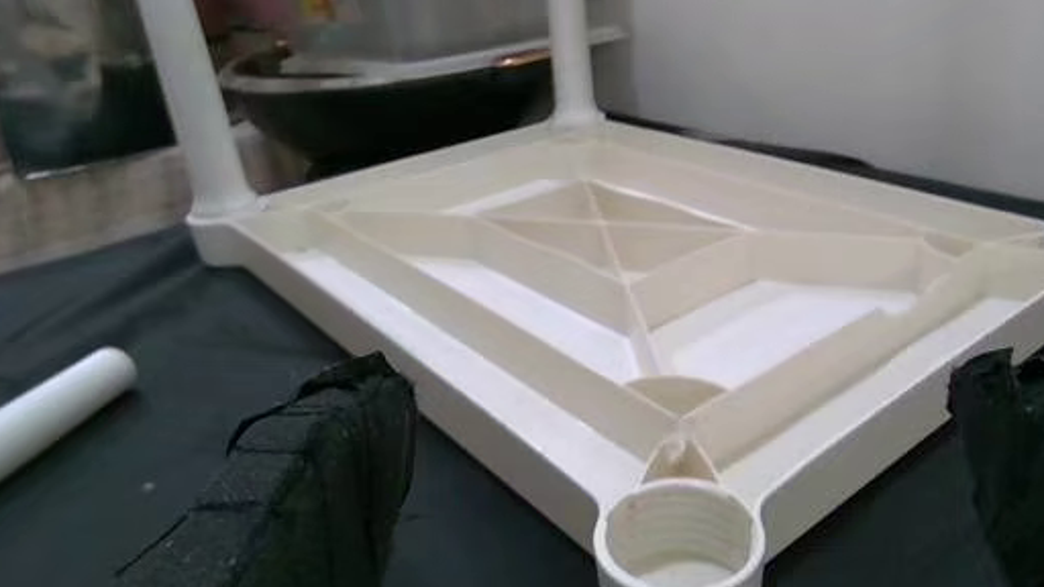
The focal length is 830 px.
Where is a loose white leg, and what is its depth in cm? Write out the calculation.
Position in the image: (43, 424)
Endpoints: (20, 396), (54, 443)
Size in pixels = √((54 − 20)² + (443 − 396)²) = 58 px
True size ≈ 2.9 cm
Depth = focal length × true size / size in pixels = 830 × 2.9 / 58 = 41.5 cm
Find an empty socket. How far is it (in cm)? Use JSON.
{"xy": [673, 567], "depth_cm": 28.9}
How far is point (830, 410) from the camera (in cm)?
35.4
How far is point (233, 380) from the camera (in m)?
0.466
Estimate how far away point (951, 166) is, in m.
0.689
